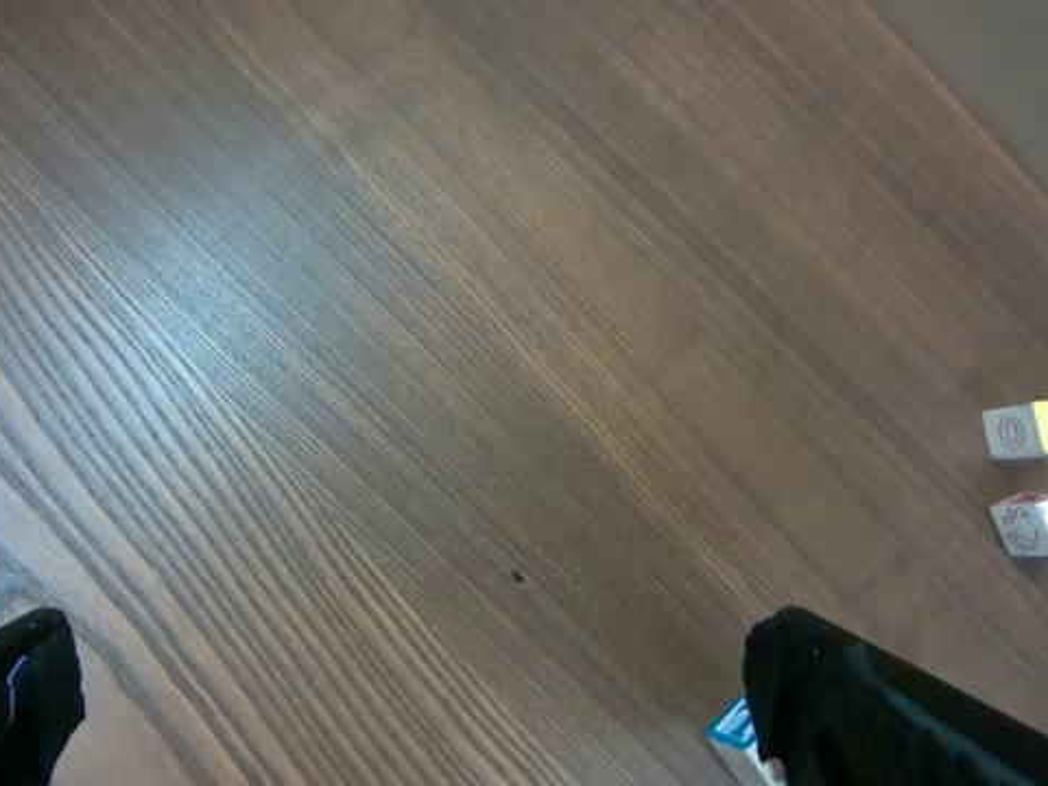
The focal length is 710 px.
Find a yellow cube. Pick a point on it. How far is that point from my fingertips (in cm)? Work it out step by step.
Where the fingertips would meet: pixel (417, 645), depth ≈ 9.5 cm
Yellow cube: pixel (1035, 431), depth ≈ 39.5 cm
Forward = object depth − fingertip depth = 39.5 − 9.5 = 30.0 cm
Right of the fingertips ≈ 34.5 cm
Down from the fingertips ≈ -1.3 cm
Total distance = √(forward² + right² + down²) = √(30.0² + 34.5² + (-1.3)²) = 45.7 cm
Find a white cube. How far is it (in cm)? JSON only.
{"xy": [1042, 525], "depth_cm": 38.2}
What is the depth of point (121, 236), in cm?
33.4
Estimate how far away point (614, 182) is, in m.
0.403
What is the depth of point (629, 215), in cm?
40.0
